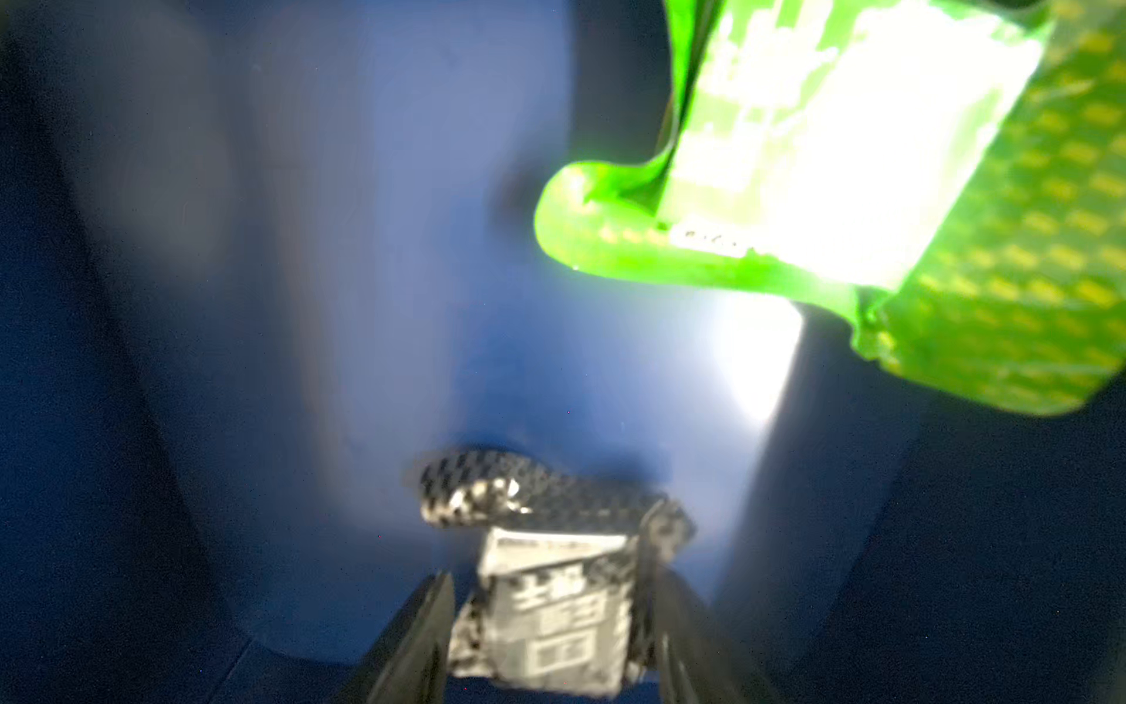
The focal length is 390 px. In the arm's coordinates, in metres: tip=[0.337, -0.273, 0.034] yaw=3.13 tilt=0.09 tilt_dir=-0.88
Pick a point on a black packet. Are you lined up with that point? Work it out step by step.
Black packet: at (549, 620)
Where the gripper would land: (556, 582)
Gap right in the picture ≈ -0.001 m
Gap up in the picture ≈ -0.003 m
Picture right, in the arm's axes = (cos(yaw), sin(yaw)) = (cos(3.13), sin(3.13)) = (-1.000, 0.012)
Picture up, in the arm's axes = (-sin(yaw), cos(yaw)) = (-0.012, -1.000)
Move = gap right × picture right + gap up × picture up = -0.001 × (-1.000, 0.012) + (-0.003) × (-0.012, -1.000) = (0.001, 0.003) m
New position = tip + move = (0.337, -0.273) + (0.001, 0.003) = (0.338, -0.270) m
Distance to move = √(0.001² + 0.003²) = 0.003 m
Lined up (within 0.02 m)? 0.003 < 0.02, so yes
